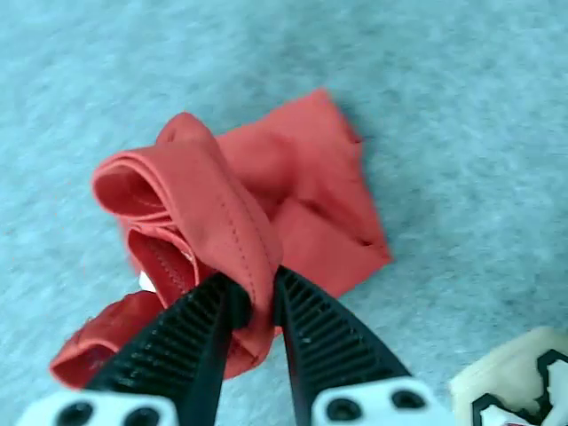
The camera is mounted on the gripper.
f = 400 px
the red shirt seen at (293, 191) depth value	27.1 centimeters
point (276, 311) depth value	12.1 centimeters
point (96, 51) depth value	28.4 centimeters
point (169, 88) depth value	28.3 centimeters
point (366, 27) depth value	27.7 centimeters
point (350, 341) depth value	9.2 centimeters
